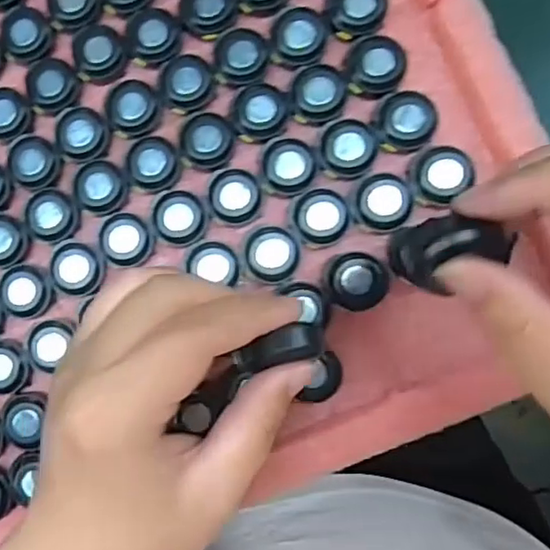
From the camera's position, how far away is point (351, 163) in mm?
309

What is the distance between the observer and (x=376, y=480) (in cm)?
37.5

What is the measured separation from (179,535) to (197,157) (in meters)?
0.187

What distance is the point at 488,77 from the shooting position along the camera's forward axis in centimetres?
31.6

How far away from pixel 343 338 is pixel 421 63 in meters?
0.146

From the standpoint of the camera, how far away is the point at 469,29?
319mm

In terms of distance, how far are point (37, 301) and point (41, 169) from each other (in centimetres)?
7.1

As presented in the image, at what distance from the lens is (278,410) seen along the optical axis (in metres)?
0.200

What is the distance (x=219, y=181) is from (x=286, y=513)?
0.609 feet

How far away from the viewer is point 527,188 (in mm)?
186

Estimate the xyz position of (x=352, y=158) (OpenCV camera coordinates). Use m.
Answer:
(0.035, -0.057, 0.309)

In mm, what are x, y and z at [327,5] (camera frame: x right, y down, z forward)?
(23, -138, 318)

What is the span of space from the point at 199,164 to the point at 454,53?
136mm

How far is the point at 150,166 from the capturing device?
0.303 metres

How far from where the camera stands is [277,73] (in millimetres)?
319

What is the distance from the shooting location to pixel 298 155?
1.007 ft

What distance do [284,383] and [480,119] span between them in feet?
0.616

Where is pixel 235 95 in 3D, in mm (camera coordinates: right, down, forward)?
(-23, -94, 313)
